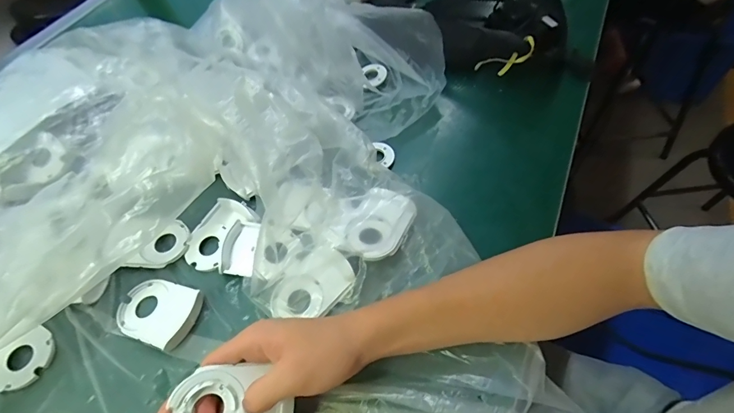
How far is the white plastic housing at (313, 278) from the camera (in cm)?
36.1
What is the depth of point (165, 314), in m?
0.36
